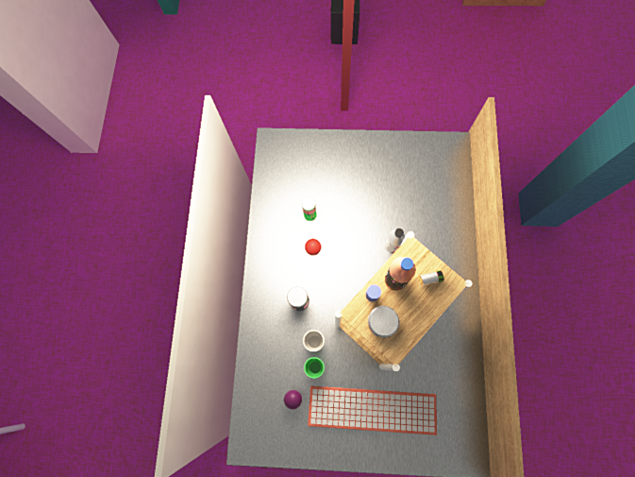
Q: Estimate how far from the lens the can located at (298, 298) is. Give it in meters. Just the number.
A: 1.5
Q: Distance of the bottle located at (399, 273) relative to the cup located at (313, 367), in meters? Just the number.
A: 0.6
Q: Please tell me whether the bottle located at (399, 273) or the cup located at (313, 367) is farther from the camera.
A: cup
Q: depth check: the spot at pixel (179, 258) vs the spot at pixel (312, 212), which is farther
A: spot at pixel (179, 258)
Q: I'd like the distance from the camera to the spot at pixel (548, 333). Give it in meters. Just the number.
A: 2.2
